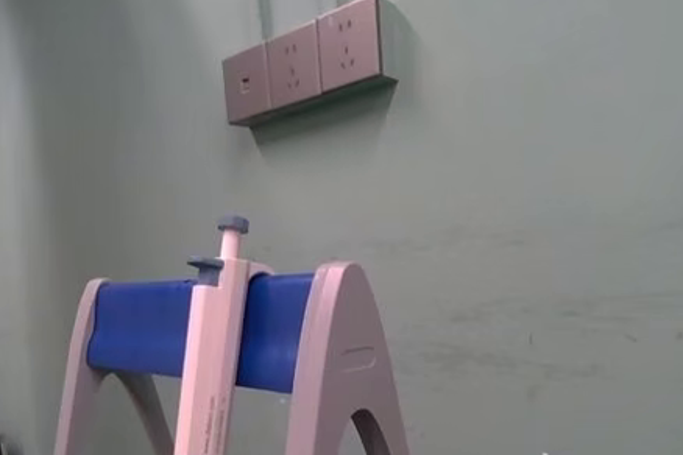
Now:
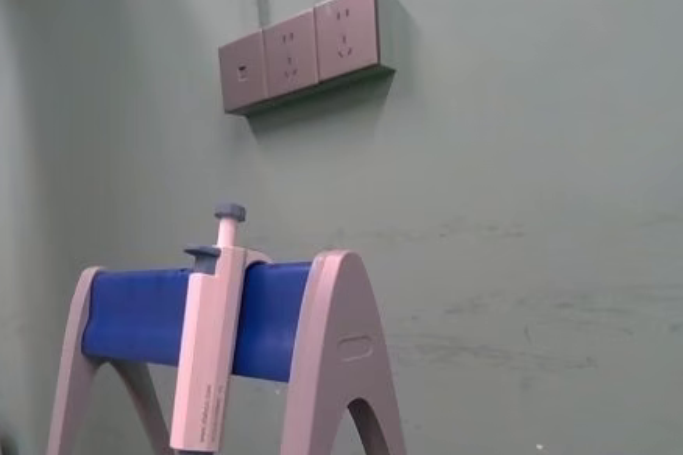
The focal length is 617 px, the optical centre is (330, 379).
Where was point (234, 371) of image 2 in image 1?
[238, 382]
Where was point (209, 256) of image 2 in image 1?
[212, 268]
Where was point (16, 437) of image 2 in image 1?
[23, 446]
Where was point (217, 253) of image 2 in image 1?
[220, 265]
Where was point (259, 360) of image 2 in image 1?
[263, 371]
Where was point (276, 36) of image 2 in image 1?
[279, 48]
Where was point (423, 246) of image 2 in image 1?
[427, 255]
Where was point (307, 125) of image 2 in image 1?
[311, 135]
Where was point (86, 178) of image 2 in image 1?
[92, 189]
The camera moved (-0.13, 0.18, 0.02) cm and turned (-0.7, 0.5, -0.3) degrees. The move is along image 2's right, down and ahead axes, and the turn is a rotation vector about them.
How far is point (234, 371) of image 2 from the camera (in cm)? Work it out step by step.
In image 1: (238, 382)
Lens distortion: small
Without the rotation = (238, 382) rotated by (0.7, -0.5, 0.3) degrees = (232, 374)
Shift in y = 374 - 371 = 3 px, too small to triangulate
Depth by eye ≈ 36.9 cm
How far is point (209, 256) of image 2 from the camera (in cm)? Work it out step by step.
In image 1: (212, 268)
Lens distortion: small
Without the rotation = (212, 268) rotated by (0.7, -0.5, 0.3) degrees = (207, 259)
Shift in y = 259 - 256 = 3 px, too small to triangulate
Depth by eye ≈ 35.0 cm
